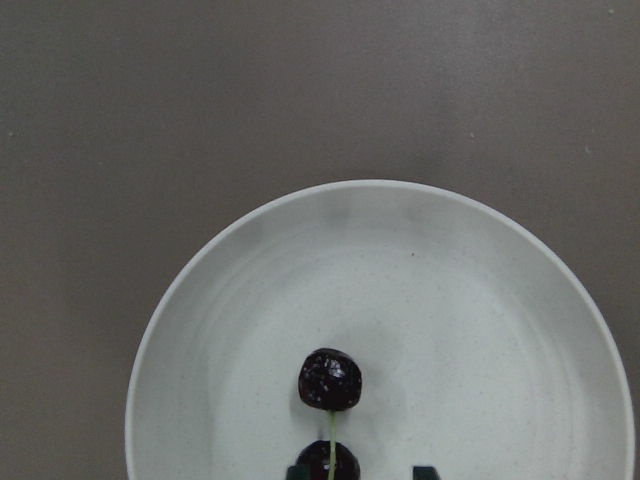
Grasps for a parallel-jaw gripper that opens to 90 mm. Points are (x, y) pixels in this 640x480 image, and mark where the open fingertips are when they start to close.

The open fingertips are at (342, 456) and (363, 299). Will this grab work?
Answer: No

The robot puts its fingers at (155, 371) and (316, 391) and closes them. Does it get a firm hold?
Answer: No

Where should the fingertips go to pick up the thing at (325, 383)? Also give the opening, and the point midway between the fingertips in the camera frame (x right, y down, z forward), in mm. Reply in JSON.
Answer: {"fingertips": [[278, 371], [386, 376]], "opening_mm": 48, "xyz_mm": [5, 59, 203]}

